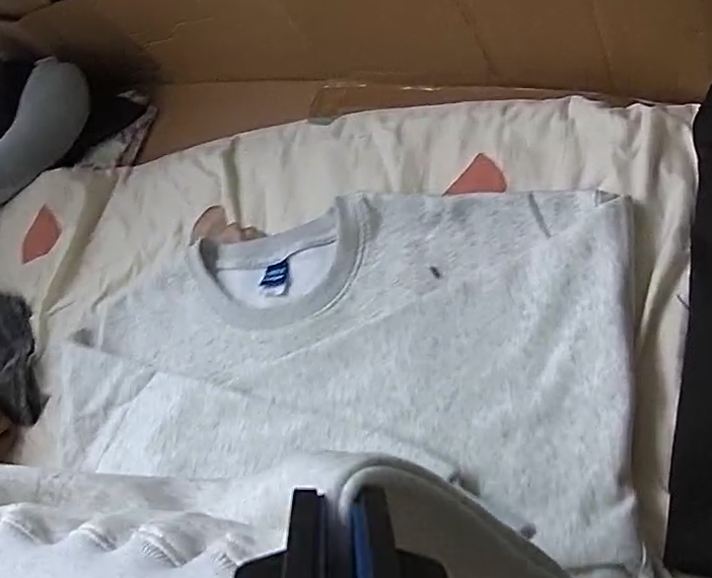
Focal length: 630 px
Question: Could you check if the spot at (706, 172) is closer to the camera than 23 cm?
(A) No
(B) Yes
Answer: A

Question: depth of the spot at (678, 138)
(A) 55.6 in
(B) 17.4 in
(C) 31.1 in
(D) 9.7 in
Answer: B

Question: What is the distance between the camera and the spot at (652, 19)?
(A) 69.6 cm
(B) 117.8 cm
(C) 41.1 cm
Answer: C

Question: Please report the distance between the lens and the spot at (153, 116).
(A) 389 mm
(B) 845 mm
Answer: B

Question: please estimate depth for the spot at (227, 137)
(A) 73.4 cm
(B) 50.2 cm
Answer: A

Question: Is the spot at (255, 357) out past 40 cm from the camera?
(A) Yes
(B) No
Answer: A

